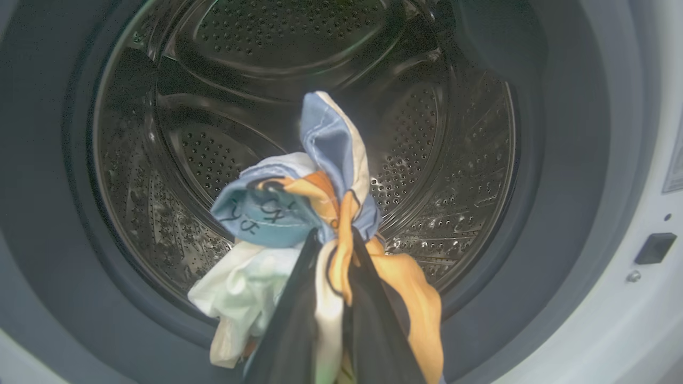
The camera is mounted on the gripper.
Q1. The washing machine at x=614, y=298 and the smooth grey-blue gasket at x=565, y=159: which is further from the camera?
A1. Farther: the washing machine

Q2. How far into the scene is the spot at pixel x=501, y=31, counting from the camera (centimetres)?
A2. The spot at pixel x=501, y=31 sits about 10.9 centimetres away.

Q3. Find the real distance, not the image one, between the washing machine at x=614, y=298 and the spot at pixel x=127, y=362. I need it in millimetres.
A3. Straight line: 333 millimetres.

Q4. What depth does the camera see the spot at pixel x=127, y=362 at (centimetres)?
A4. 15.7 centimetres, roughly.

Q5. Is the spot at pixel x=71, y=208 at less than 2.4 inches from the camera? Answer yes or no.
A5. No.

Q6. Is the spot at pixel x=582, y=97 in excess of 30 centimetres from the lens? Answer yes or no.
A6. No.

